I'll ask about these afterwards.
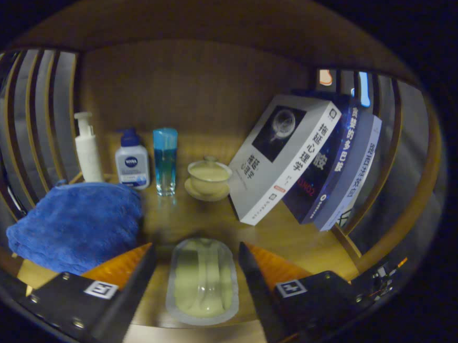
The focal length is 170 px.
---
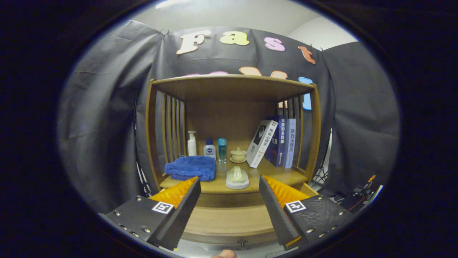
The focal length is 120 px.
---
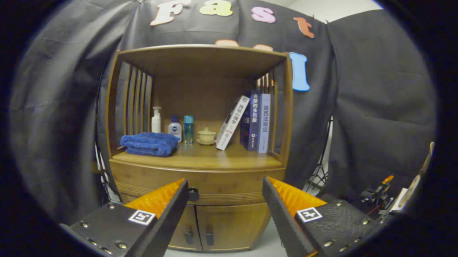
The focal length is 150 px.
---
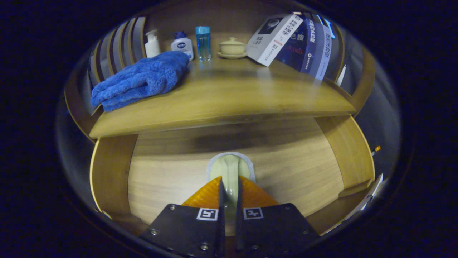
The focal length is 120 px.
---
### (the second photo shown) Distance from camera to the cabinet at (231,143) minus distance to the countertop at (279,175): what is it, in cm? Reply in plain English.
by 25.0 centimetres

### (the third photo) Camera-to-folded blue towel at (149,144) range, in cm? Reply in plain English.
Its depth is about 40.3 centimetres.

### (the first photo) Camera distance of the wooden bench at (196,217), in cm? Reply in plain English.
It's 26.8 centimetres away.

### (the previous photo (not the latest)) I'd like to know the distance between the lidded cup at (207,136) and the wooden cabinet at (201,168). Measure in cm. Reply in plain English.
Just about 25.1 centimetres.

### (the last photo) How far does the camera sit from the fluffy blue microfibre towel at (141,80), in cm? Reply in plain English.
Maybe 10.1 centimetres.

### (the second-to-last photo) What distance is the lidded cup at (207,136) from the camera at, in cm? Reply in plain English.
I'd estimate 61.0 centimetres.

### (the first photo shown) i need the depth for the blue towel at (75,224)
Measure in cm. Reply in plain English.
12.7 centimetres.

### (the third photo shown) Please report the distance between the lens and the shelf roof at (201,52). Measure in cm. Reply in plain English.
Roughly 39.0 centimetres.

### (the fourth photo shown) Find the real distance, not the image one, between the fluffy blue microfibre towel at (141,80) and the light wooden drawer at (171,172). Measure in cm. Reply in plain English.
My estimate is 17.9 centimetres.

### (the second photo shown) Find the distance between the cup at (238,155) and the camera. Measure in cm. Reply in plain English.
About 55.4 centimetres from the camera.

